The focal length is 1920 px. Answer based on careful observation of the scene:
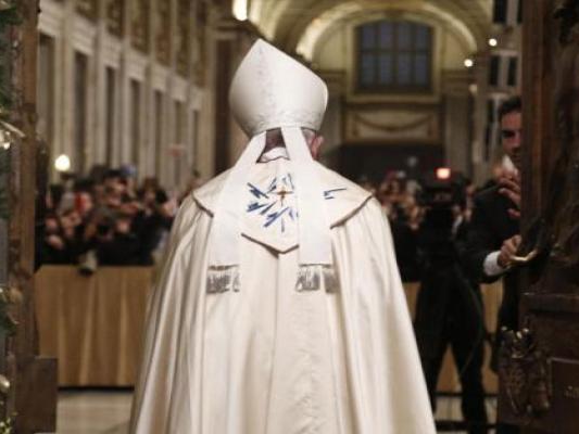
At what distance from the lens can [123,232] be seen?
53.6 ft

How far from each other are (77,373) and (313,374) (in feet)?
31.2

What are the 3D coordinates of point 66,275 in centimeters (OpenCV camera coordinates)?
(-180, 47, 1556)

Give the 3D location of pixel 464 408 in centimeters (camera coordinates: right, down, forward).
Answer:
(101, 111, 1109)

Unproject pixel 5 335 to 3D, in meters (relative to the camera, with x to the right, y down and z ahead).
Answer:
(-0.95, 0.40, 6.48)

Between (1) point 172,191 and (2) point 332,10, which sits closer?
(1) point 172,191

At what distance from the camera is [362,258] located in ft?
20.6

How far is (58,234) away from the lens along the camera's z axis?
16.3m

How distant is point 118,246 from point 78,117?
34.1 ft

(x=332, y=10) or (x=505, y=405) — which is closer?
(x=505, y=405)

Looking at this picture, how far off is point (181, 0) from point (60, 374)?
68.7 ft

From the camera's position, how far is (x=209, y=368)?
20.2 feet

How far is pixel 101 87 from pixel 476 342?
1683cm

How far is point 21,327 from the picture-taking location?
7116 millimetres

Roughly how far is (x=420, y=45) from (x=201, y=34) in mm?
21766

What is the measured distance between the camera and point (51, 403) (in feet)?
24.0

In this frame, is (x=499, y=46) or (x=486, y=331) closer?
(x=486, y=331)

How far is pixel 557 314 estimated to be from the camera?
7.76 metres

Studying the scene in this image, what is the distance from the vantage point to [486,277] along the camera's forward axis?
8494 mm

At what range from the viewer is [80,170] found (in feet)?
85.1

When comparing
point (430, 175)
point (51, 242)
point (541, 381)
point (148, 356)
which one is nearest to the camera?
point (148, 356)

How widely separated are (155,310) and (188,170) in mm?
30102

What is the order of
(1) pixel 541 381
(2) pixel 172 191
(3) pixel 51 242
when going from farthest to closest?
(2) pixel 172 191 → (3) pixel 51 242 → (1) pixel 541 381
